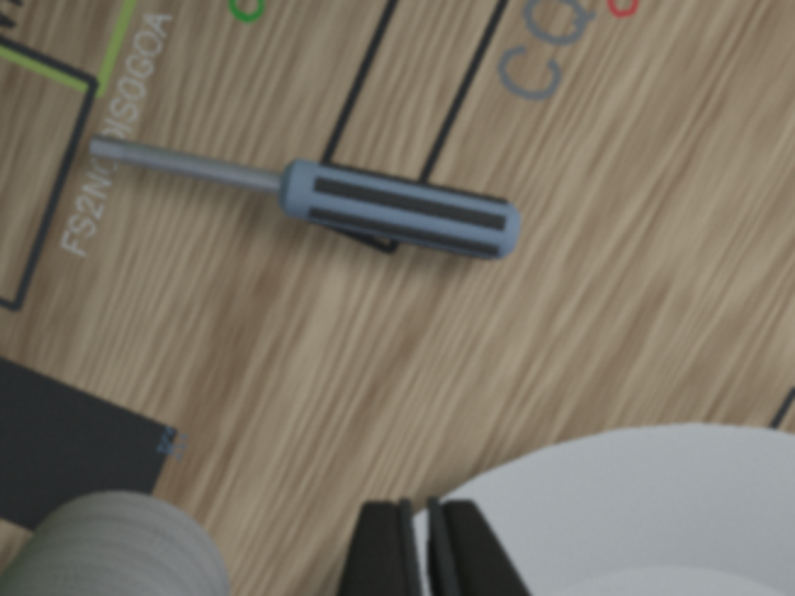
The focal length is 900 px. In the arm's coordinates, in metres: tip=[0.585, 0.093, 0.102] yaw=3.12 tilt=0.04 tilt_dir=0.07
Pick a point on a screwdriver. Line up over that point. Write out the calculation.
Screwdriver: at (348, 198)
Going straight down, the gripper lands at: (405, 314)
Offset right in the image ≈ -0.018 m
Offset up in the image ≈ 0.040 m
Image right, in the arm's axes = (cos(yaw), sin(yaw)) = (cos(3.12), sin(3.12)) = (-1.000, 0.022)
Image up, in the arm's axes = (-sin(yaw), cos(yaw)) = (-0.022, -1.000)
Move = offset right × image right + offset up × image up = -0.018 × (-1.000, 0.022) + 0.040 × (-0.022, -1.000) = (0.017, -0.040) m
Target = tip + move = (0.585, 0.093) + (0.017, -0.040) = (0.602, 0.053) m
Distance to move = √(0.017² + (-0.040)²) = 0.043 m
Lined up before moving (within 0.02 m)? 0.043 ≥ 0.02, so no
